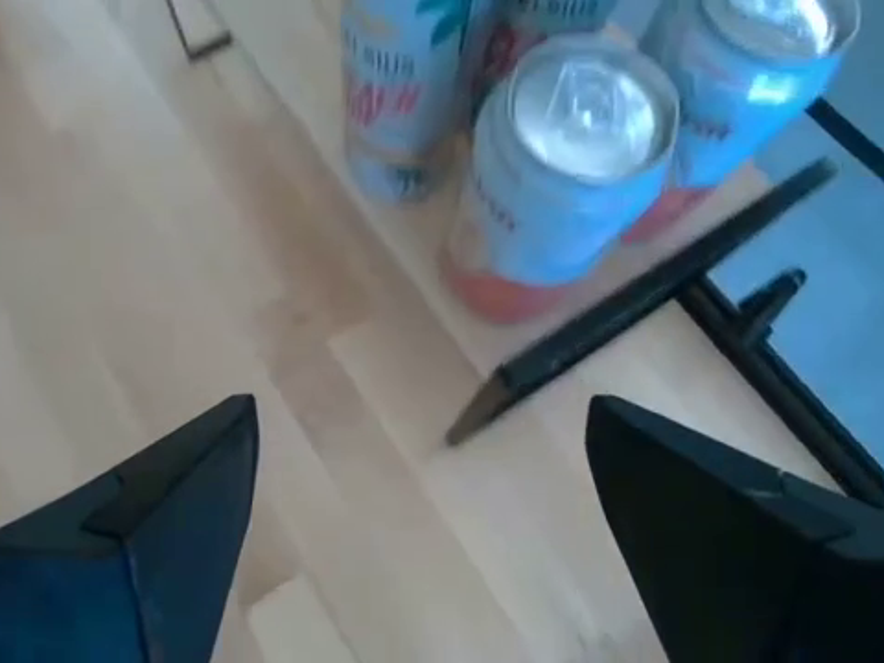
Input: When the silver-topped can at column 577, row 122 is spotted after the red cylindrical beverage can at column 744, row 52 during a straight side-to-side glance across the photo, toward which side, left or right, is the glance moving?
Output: Left.
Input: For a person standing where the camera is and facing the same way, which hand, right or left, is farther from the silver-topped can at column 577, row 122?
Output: Left.
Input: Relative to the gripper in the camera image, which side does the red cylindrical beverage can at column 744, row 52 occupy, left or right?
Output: Right.
